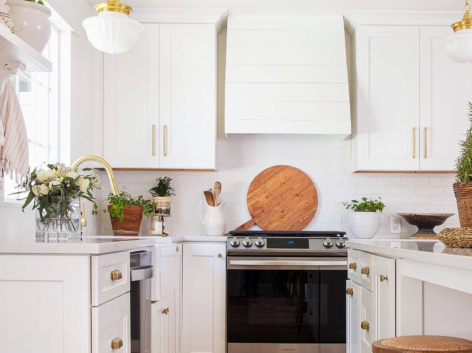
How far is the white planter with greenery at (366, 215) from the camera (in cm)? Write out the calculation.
Edges: (343, 206), (385, 206)
Real size ≈ 28.9 cm
Apparent size = 385 - 343 = 42 px
Focal length ≈ 630 px
Depth = focal length · real size / apparent size = 630 · 28.9 / 42 = 433.5 cm
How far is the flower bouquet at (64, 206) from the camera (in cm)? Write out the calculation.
Edges: (21, 188), (100, 188)
Real size ≈ 27.7 cm
Apparent size = 100 - 21 = 79 px
Depth = focal length · real size / apparent size = 630 · 27.7 / 79 = 220.9 cm
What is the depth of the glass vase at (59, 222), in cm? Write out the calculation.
Edges: (35, 219), (83, 219)
Real size ≈ 16.5 cm
Apparent size = 83 - 35 = 48 px
Depth = focal length · real size / apparent size = 630 · 16.5 / 48 = 216.6 cm
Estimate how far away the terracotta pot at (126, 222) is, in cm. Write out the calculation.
Edges: (110, 218), (142, 218)
Real size ≈ 20.8 cm
Apparent size = 142 - 110 = 32 px
Depth = focal length · real size / apparent size = 630 · 20.8 / 32 = 409.5 cm
